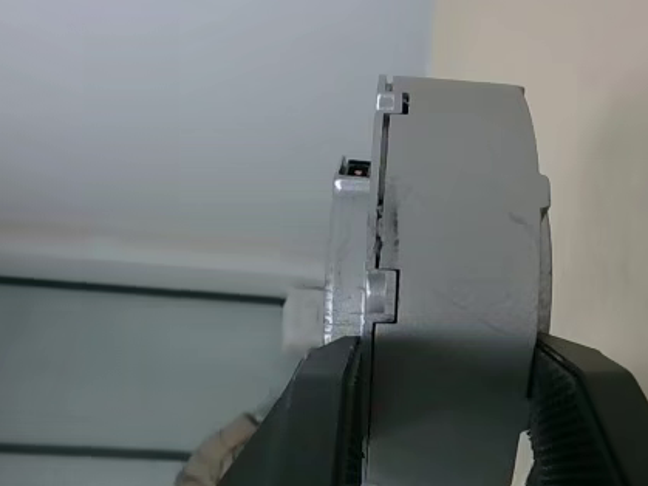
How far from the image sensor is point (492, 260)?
0.091 meters

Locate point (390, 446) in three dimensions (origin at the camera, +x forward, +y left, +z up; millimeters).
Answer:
(96, -11, -33)

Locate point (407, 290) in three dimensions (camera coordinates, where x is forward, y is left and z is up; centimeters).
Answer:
(9.0, -1.3, -0.7)

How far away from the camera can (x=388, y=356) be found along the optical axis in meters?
0.089

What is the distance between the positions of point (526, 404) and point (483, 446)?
0.035 ft

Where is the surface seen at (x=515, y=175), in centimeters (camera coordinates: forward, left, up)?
(9.9, -3.1, 1.1)

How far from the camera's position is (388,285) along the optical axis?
3.56 inches

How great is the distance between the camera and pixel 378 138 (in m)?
0.104

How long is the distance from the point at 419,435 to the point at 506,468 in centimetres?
1.6

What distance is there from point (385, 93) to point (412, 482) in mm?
69

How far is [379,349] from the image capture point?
0.089 m

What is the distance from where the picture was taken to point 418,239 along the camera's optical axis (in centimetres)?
9.4

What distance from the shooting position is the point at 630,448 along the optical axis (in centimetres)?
6.3

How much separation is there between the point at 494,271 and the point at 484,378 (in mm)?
16

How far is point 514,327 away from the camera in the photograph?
87mm

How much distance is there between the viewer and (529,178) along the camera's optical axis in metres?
0.098

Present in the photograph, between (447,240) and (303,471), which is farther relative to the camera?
(447,240)

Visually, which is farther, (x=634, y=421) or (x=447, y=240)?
(x=447, y=240)

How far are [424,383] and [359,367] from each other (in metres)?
0.012
